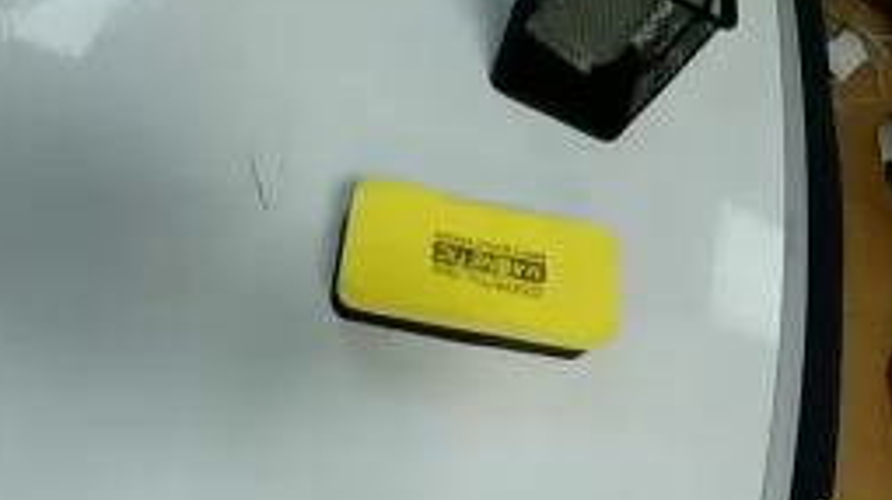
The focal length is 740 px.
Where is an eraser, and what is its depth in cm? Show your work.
Position in the image: (473, 267)
Edge pixels: (341, 244), (616, 295)
Span in the image = sqrt((616 - 341)^2 + (295 - 244)^2) = 280 px
True span ≈ 10.9 cm
Distance from the camera = focal length * true span / span in the image = 740 * 10.9 / 280 = 28.8 cm
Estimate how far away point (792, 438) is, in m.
0.298
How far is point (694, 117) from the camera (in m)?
0.377
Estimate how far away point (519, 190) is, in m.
0.324
